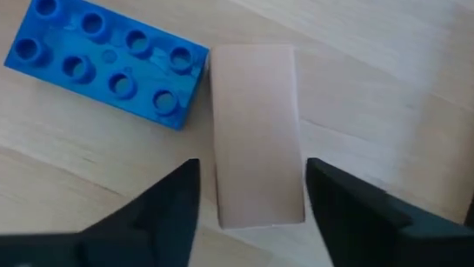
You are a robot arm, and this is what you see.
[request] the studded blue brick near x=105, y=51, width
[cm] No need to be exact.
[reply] about 3 cm
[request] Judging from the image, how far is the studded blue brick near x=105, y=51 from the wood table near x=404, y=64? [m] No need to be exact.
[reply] about 0.13 m
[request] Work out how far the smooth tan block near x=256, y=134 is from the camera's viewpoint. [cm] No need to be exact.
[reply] about 9 cm
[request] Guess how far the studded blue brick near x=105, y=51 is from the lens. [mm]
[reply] about 98 mm
